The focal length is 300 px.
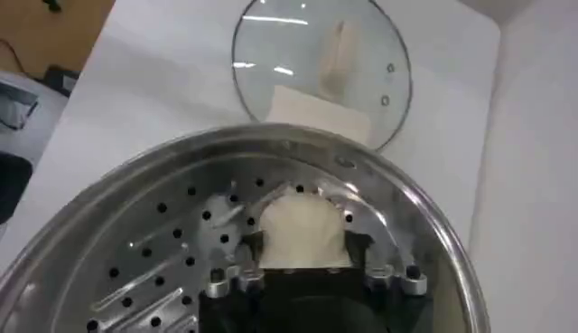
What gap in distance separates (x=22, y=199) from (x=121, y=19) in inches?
9.85

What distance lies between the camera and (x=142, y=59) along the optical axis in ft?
1.25

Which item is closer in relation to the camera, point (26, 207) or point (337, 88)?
point (26, 207)

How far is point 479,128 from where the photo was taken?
49.8 cm

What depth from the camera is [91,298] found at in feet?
0.65

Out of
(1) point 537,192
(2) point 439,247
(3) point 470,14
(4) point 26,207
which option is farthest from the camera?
(3) point 470,14

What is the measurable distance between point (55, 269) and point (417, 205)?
22.9cm

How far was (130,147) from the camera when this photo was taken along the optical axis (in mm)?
362

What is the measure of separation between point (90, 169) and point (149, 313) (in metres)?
0.22

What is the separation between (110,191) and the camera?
0.540 feet

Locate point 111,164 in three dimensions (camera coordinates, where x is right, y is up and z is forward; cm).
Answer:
(-21.8, 0.8, 35.5)

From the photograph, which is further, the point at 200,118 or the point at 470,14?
the point at 470,14

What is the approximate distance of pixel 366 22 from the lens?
0.47 m

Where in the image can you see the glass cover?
(321, 63)

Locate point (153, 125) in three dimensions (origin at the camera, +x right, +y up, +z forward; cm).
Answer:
(-17.5, 5.8, 37.3)

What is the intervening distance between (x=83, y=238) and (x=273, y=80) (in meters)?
0.31

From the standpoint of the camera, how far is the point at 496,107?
0.51 m

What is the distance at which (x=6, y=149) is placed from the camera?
2.371ft
